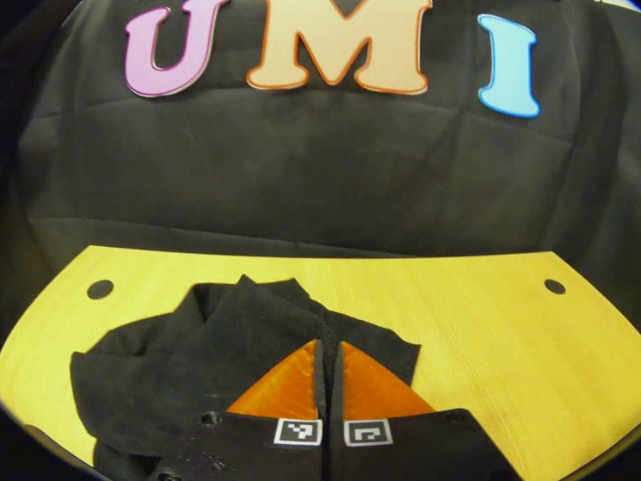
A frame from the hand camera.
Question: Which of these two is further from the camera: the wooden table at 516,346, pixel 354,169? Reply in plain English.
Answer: Pixel 354,169, I'd say.

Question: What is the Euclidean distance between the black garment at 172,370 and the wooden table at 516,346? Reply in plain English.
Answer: I'd say 41.0 cm.

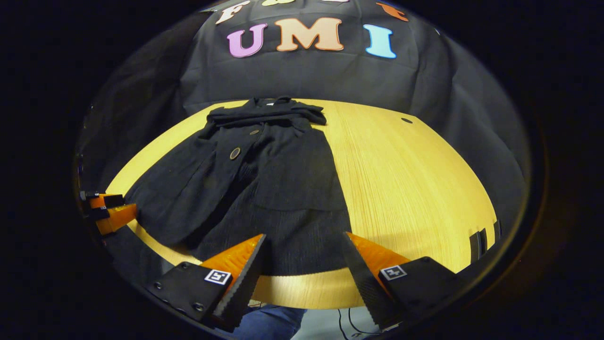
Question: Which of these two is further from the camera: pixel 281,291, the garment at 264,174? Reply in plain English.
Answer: The garment at 264,174, I'd say.

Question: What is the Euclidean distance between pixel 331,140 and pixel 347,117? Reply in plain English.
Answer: I'd say 20.0 cm.

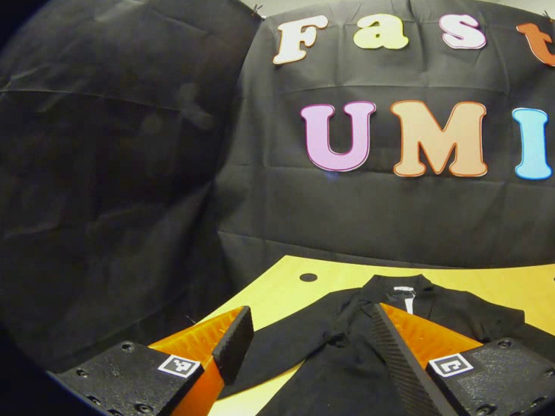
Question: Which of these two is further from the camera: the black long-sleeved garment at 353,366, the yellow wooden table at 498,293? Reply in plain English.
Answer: The yellow wooden table, I'd say.

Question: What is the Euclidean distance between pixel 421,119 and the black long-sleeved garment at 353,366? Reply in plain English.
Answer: I'd say 79.1 cm.

